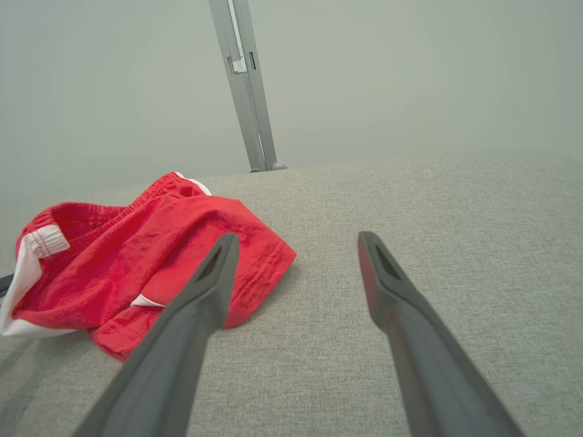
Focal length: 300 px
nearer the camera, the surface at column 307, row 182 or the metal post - the surface at column 307, row 182
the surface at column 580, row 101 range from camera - 59.0 centimetres
